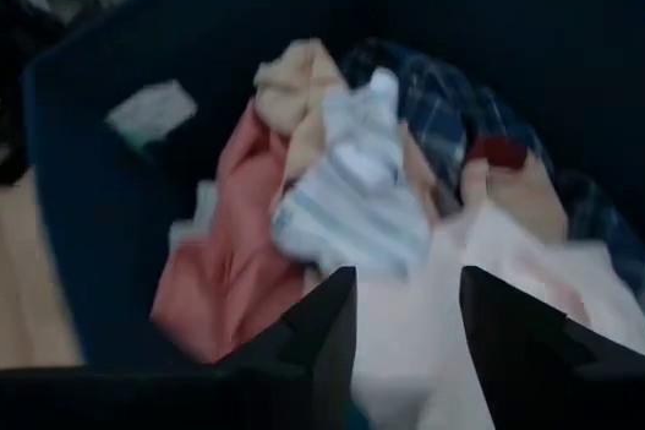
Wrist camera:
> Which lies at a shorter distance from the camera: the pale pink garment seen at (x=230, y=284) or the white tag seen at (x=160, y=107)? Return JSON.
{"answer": "pale pink garment"}
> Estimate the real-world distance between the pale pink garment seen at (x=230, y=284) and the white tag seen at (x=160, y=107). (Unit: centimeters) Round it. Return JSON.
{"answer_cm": 14}
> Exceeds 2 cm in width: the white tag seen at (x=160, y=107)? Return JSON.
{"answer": true}
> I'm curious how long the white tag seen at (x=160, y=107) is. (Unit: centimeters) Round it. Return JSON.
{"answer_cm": 5}
